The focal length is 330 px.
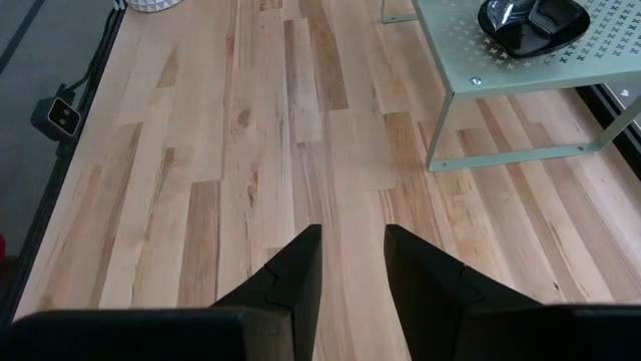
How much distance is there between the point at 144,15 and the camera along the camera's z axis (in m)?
0.619

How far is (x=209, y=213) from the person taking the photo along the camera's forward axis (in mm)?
394

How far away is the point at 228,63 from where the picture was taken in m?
0.530

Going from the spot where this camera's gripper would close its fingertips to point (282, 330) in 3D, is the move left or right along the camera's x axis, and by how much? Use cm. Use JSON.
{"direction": "left", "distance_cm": 1.8}

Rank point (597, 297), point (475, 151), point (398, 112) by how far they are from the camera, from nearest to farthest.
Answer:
point (597, 297), point (475, 151), point (398, 112)

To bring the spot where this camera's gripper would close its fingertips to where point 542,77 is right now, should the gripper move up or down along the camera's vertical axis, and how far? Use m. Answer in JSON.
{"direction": "up", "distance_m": 0.110}

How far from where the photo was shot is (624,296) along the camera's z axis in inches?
12.43

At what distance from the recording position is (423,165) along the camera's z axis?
40.6cm

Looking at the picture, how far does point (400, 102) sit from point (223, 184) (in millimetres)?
266

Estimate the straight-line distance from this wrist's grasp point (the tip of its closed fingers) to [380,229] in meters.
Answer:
0.267

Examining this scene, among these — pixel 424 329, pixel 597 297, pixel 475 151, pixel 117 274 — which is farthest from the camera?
pixel 475 151

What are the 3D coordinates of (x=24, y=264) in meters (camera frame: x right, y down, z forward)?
(-0.350, 0.097, 0.373)

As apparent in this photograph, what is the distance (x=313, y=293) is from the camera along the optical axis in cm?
8.3

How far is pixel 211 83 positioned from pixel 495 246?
0.453m

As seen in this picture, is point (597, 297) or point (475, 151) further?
point (475, 151)

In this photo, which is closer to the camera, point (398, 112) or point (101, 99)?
point (398, 112)

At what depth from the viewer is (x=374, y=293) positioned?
33.5 centimetres

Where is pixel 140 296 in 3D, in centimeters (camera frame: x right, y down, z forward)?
(-20.2, 12.5, 34.9)

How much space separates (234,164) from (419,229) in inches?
9.62

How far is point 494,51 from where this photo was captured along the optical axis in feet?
1.006

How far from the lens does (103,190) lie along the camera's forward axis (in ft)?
1.383

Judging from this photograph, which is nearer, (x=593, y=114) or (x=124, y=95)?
(x=593, y=114)

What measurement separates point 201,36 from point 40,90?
0.253 meters

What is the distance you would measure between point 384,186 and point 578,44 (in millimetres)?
234

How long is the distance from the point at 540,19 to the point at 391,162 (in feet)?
0.675

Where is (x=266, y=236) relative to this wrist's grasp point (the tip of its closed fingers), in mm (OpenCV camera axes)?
(-80, 45, 265)

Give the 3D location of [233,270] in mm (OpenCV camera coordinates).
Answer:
(-102, 98, 356)
